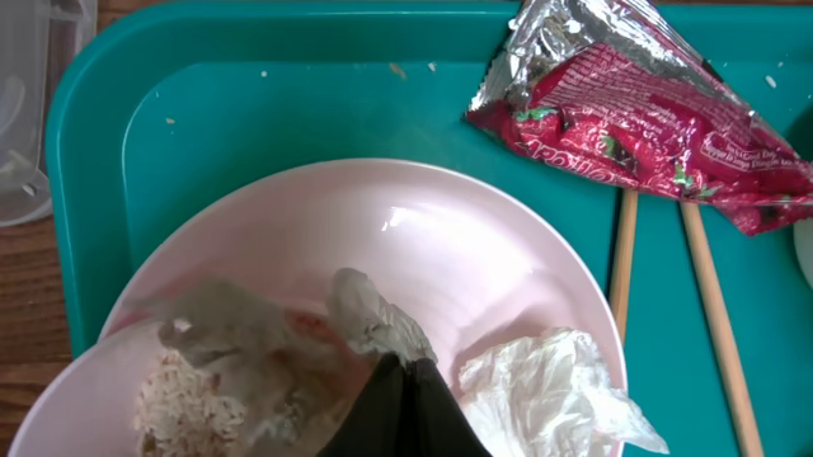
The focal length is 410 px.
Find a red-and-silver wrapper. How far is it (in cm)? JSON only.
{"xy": [635, 114], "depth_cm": 12.9}
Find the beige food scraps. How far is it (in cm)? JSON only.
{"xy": [191, 395], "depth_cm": 13.7}
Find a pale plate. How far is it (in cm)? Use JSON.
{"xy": [483, 241], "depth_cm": 15.0}
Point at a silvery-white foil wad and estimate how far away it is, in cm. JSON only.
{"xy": [546, 391], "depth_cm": 13.8}
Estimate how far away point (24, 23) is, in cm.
11.9
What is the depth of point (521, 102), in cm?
12.7
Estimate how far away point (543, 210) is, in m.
0.163
